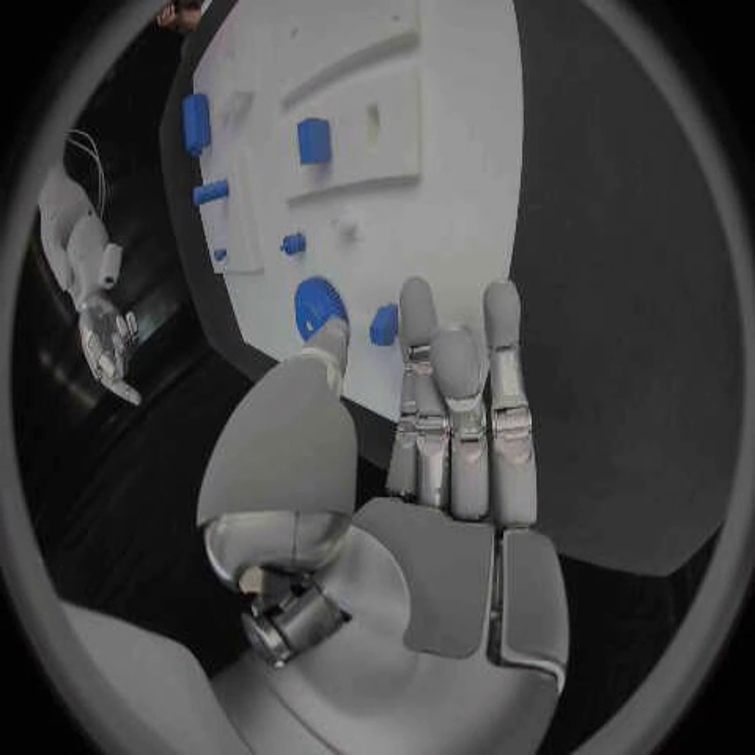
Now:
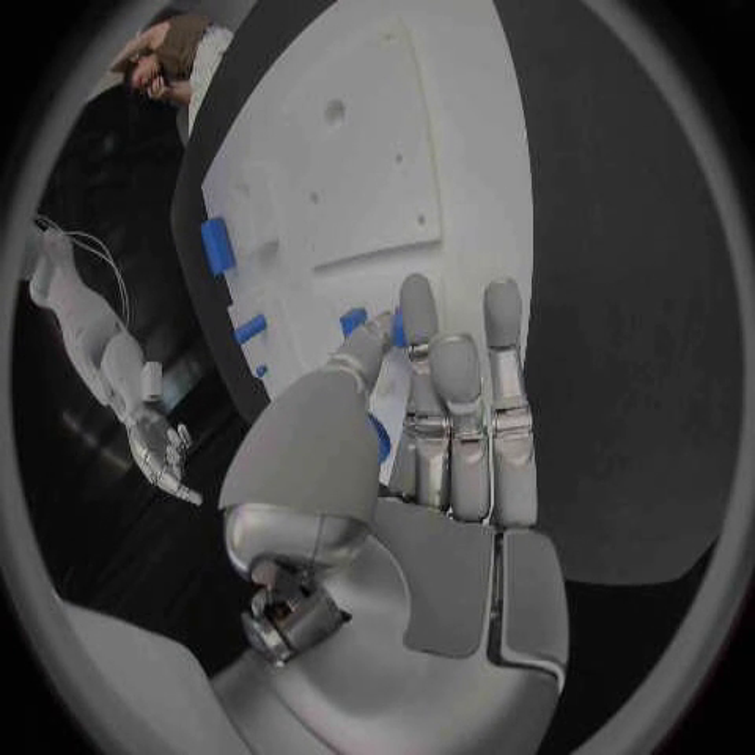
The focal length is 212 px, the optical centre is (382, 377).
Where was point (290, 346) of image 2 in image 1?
[250, 213]
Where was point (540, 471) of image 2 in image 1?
[536, 370]
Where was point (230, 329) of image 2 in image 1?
[200, 228]
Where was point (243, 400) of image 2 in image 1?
[210, 318]
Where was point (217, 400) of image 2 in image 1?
[192, 335]
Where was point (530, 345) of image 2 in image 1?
[522, 162]
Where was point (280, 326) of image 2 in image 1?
[243, 189]
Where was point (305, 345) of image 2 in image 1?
[265, 206]
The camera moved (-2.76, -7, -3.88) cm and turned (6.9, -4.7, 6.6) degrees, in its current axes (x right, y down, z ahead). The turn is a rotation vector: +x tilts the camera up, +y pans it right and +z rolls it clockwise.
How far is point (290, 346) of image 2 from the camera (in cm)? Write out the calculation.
Match in image 1: (250, 213)
Lens distortion: too large to triangulate
Depth by eye ≈ 23.6 cm
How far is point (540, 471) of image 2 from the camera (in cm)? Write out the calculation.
Match in image 1: (536, 370)
Lens distortion: too large to triangulate
Depth by eye ≈ 15.3 cm
